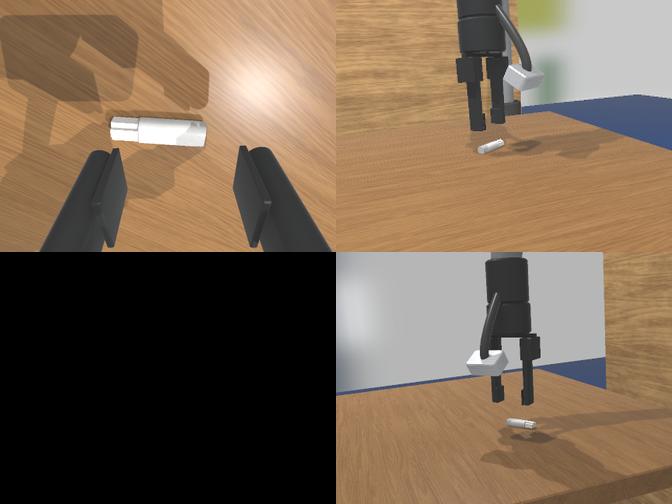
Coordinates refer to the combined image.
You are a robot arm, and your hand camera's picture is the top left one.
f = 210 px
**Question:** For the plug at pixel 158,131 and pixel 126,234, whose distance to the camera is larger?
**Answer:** pixel 126,234

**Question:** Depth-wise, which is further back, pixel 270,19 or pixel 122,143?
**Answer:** pixel 122,143

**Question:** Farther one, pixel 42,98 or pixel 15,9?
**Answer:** pixel 42,98

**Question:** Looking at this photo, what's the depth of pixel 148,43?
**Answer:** 0.104m

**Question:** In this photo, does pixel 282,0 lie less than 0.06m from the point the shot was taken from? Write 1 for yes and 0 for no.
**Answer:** 0

